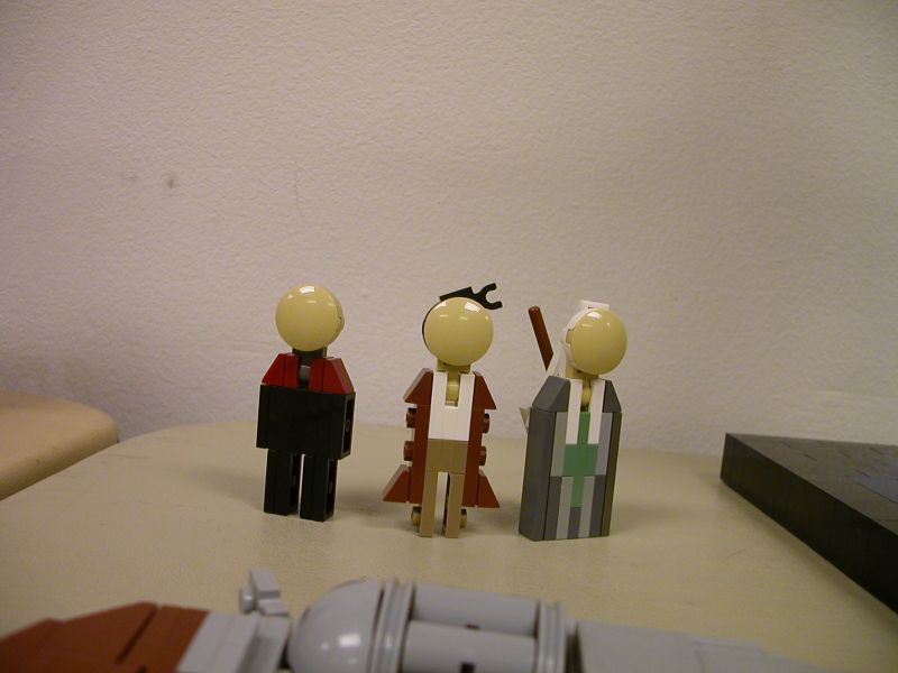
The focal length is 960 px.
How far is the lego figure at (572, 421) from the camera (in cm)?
24.2
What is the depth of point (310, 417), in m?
0.230
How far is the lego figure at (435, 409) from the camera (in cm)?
23.0
